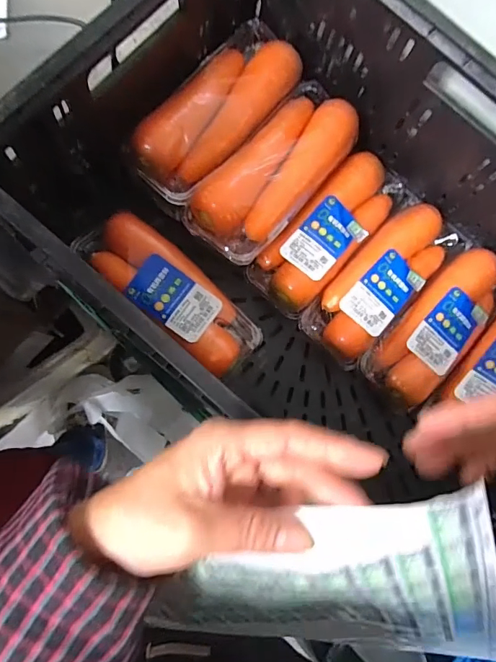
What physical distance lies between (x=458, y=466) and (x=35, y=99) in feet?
1.356

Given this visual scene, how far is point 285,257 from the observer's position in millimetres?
540

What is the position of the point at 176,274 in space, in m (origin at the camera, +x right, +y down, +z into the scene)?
(-0.082, -0.065, 0.515)

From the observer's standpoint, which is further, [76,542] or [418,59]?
[418,59]

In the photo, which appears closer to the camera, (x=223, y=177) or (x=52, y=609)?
(x=52, y=609)

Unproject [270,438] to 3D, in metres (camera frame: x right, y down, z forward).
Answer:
(0.011, 0.052, 0.217)

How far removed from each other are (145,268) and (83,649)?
370mm

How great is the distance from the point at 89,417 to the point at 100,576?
104.3 centimetres

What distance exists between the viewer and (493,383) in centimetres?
53.8

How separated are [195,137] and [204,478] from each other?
1.294 ft

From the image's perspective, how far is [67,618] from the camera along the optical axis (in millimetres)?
219

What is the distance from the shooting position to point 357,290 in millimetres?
538

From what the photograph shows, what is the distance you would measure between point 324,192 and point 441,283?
0.186m

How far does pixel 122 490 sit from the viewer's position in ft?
0.726

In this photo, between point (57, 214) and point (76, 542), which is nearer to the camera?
point (76, 542)

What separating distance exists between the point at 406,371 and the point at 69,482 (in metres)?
0.416

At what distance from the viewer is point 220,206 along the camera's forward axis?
471 mm

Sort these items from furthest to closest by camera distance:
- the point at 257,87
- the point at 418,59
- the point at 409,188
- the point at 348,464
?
the point at 409,188, the point at 257,87, the point at 418,59, the point at 348,464

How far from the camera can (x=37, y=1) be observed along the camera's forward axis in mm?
552

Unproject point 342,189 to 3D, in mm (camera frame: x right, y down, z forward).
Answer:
(118, -176, 561)

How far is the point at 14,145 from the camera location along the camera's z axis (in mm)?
369

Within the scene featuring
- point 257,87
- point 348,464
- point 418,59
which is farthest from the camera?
point 257,87

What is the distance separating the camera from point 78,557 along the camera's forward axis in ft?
0.681
